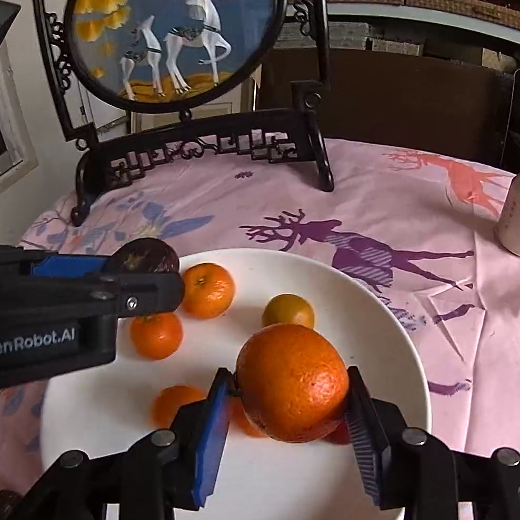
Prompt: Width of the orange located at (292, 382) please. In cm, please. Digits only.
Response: 3.7

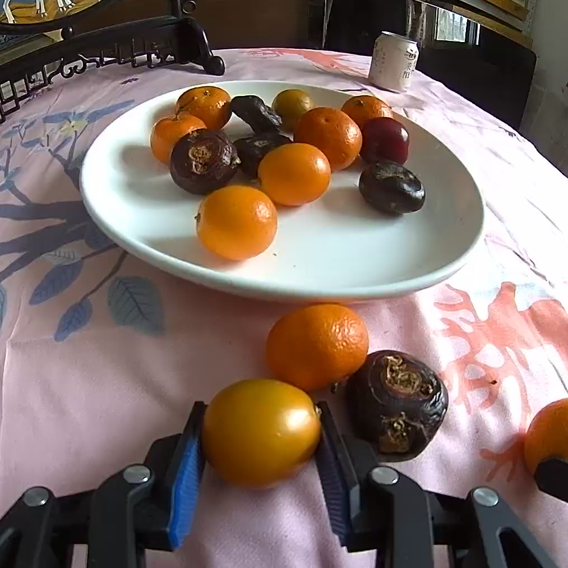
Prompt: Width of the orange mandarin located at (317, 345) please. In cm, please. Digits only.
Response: 3.8

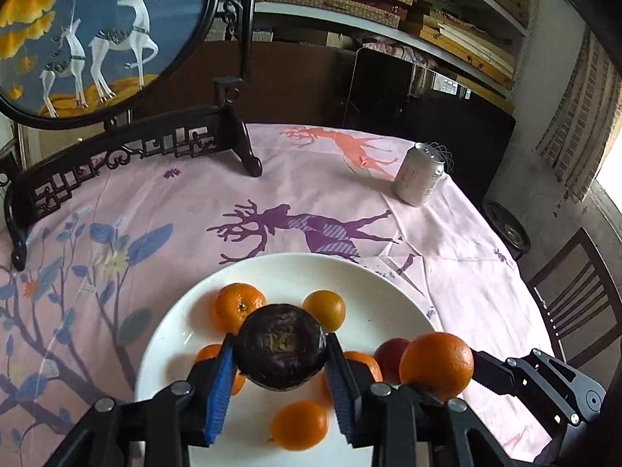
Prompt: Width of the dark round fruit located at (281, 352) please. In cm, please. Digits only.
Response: 3.9

